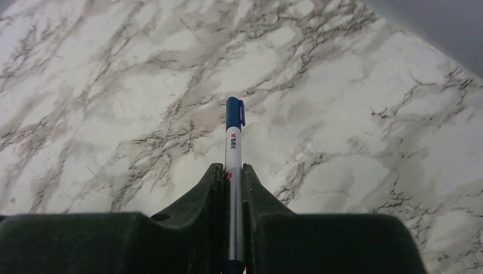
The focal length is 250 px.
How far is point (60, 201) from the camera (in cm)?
28.5
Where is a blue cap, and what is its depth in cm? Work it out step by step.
Pixel: (235, 105)
Edges: (226, 113), (244, 113)
Apparent size = 244 - 226 = 18 px
True size: about 1.4 cm
Distance = focal length * true size / apparent size = 250 * 1.4 / 18 = 19.4 cm
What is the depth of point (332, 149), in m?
0.238
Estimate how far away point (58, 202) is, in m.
0.285
